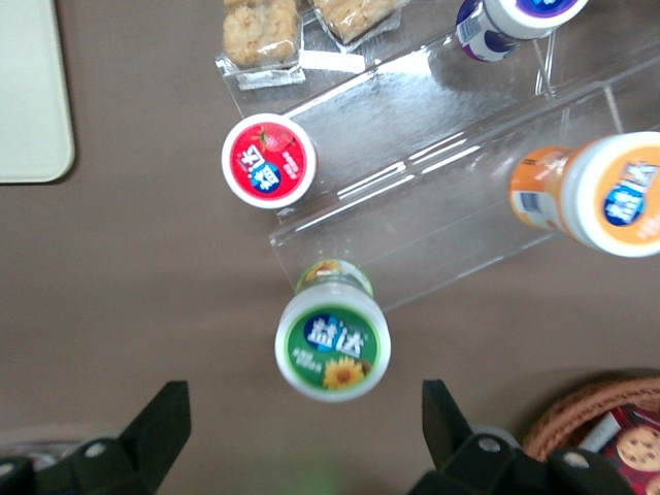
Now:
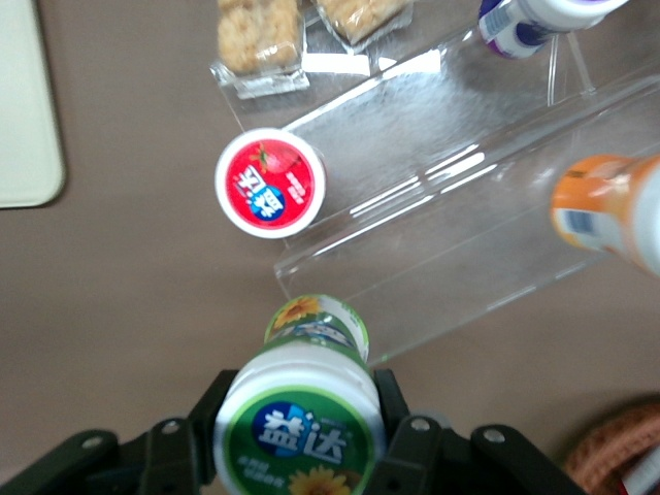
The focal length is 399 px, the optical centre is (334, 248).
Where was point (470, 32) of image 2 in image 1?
[449, 37]
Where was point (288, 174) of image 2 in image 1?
[284, 153]
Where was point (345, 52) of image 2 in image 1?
[339, 50]
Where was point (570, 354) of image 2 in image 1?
[536, 333]
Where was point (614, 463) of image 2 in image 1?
[568, 429]
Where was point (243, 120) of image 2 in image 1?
[244, 109]
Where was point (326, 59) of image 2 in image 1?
[320, 57]
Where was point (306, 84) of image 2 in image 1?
[302, 78]
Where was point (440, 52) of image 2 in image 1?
[422, 53]
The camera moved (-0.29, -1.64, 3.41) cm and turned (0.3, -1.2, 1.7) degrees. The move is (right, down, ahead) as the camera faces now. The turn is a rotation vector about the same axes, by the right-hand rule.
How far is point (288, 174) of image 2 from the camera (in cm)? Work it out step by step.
In image 1: (284, 153)
Lens distortion: small
Corrected for the turn = (284, 153) rotated by (-0.3, 1.2, -1.7) degrees = (290, 157)
Shift in y = 157 - 174 = -17 px
Pixels from centre = 157 - 248 = -91 px
Depth = (focal length * move down - pixels from centre * move ahead) / shift = (399 * (-1.64) - (-91) * 3.41) / (-17) = (-654.36 - (-310.31)) / (-17) = -344.05 / (-17) = 20.2 cm
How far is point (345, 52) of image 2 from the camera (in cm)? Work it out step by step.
In image 1: (339, 50)
Lens distortion: small
Corrected for the turn = (339, 50) rotated by (-0.3, 1.2, -1.7) degrees = (342, 52)
Shift in x = 342 - 345 = -3 px, too small to triangulate
Estimated depth ≈ 34.4 cm
